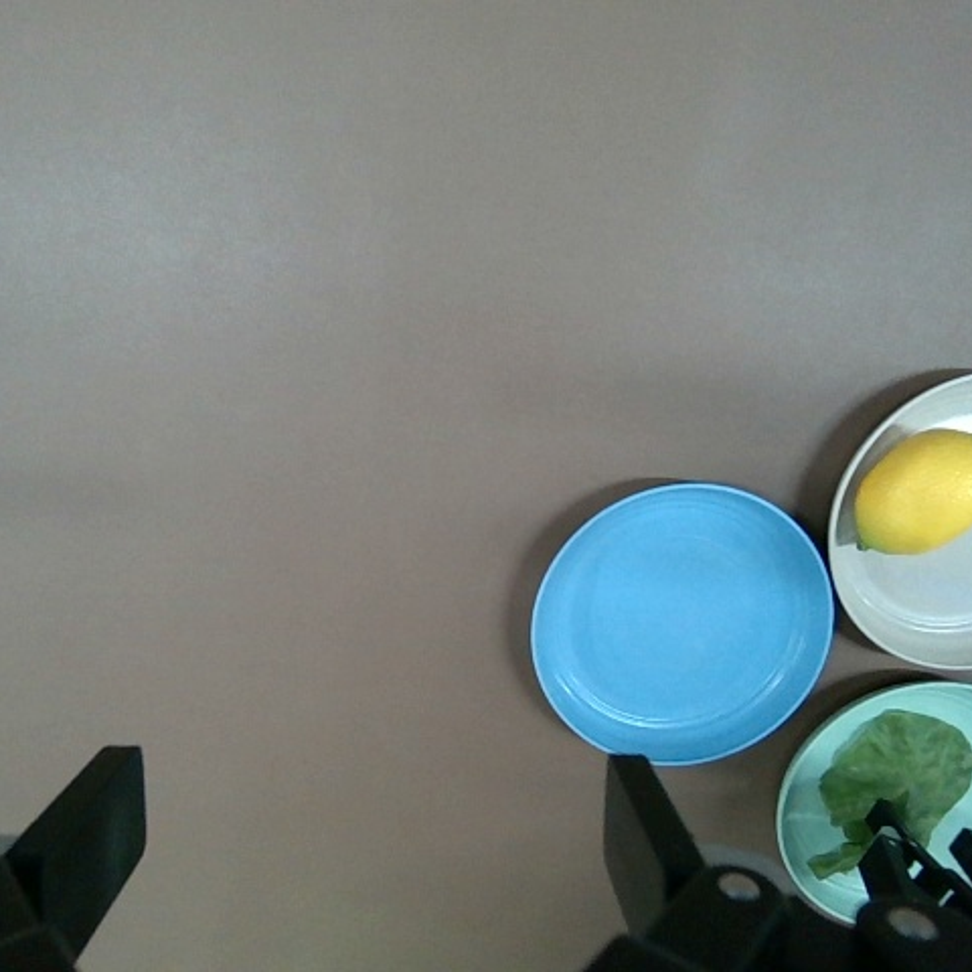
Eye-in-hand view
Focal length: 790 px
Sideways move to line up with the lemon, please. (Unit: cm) right by 30.0 cm
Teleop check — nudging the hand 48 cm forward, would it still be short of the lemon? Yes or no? no
